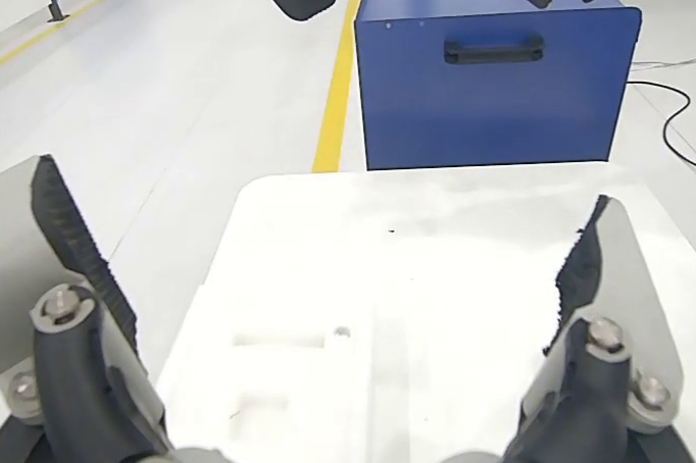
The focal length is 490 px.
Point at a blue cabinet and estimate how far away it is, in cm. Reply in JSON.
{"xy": [499, 83], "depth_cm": 73.6}
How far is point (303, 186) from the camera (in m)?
0.763
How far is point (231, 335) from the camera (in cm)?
50.5
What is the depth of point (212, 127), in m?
2.246
